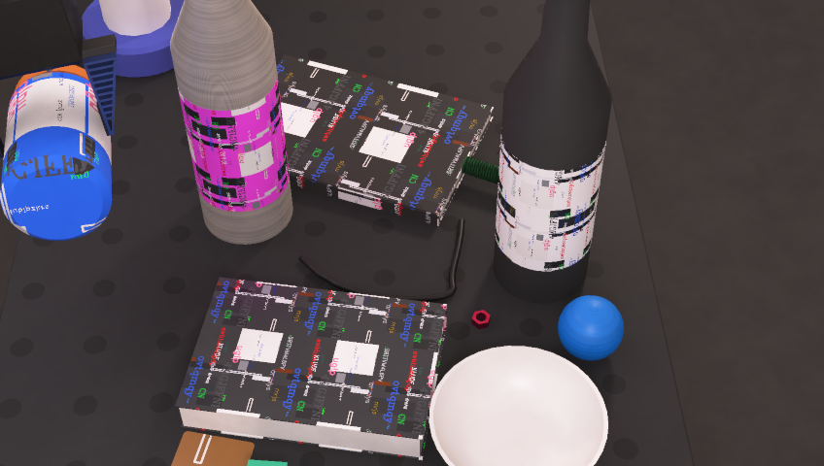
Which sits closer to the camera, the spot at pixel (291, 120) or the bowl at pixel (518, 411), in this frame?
The bowl at pixel (518, 411)
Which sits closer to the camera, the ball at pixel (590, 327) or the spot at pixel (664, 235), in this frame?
The ball at pixel (590, 327)
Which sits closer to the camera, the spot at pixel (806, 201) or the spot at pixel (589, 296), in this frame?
The spot at pixel (589, 296)
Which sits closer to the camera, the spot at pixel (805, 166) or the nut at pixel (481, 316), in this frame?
The nut at pixel (481, 316)
